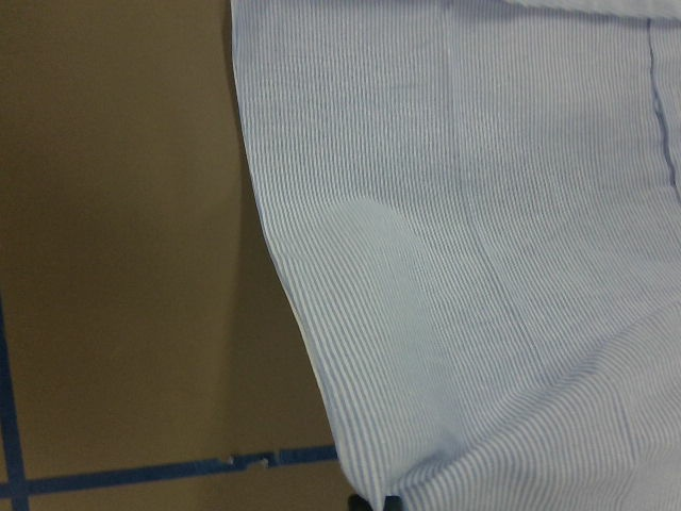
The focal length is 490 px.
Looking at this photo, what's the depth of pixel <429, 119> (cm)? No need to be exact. The depth is 31 centimeters.
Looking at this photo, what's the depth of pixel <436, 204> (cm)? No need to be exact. The depth is 31 centimeters.
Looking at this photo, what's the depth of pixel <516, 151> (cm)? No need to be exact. The depth is 31 centimeters.
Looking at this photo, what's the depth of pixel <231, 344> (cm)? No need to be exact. The depth is 31 centimeters.
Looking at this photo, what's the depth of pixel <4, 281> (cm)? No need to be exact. The depth is 29 centimeters.
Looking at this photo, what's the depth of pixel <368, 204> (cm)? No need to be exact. The depth is 30 centimeters.
